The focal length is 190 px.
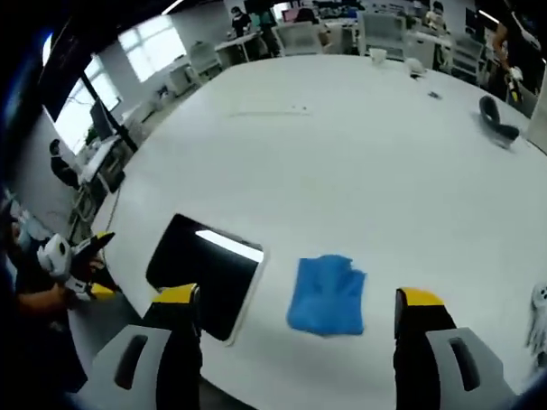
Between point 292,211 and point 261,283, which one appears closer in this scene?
point 261,283

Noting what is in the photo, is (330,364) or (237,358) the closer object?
(330,364)

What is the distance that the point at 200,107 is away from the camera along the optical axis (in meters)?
0.681

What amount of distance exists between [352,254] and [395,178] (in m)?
0.157

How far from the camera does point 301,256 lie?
258mm

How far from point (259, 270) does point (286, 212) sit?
100 millimetres

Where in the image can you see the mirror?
[204, 273]

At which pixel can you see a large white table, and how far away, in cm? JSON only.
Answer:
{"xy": [368, 155], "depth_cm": 31.7}

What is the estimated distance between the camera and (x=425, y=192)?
244 millimetres

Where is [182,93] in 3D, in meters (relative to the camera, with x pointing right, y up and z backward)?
(-2.283, 2.694, -3.697)

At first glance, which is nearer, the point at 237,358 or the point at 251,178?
the point at 237,358

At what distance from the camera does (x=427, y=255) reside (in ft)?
0.649

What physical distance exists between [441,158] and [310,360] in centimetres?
42.6

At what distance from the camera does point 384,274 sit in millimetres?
209

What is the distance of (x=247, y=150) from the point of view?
0.415m

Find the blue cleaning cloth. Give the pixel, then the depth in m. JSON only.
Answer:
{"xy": [327, 295], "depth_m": 0.202}

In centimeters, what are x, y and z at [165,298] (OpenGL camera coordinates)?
(-6.0, -5.0, -8.2)

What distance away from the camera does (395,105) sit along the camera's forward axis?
0.382 metres

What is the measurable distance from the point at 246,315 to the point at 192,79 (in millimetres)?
4875

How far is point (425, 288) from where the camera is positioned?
17.7cm
